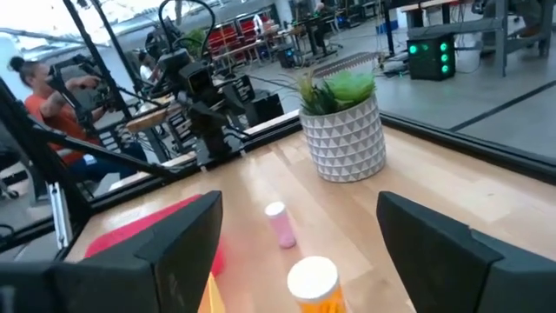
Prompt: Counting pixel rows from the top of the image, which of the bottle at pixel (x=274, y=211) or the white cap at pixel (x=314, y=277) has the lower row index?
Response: the bottle

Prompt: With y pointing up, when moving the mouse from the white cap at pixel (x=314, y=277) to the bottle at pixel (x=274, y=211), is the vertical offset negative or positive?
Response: positive

